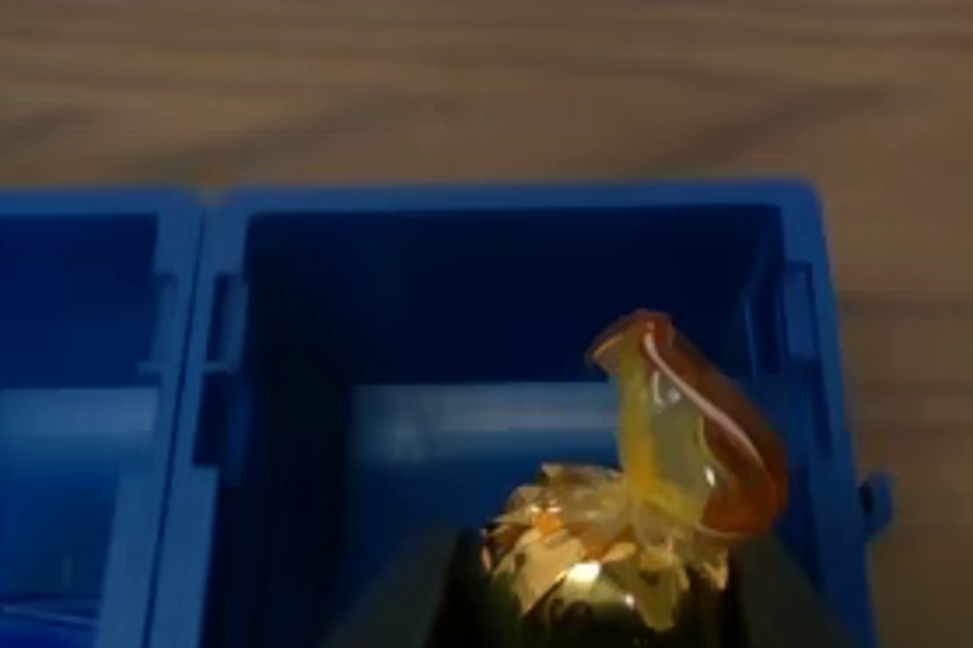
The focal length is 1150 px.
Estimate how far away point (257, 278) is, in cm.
18.1
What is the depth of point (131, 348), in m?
0.22
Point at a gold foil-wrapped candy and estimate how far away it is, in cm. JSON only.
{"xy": [607, 537], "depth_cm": 8.1}
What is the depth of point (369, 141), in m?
0.28
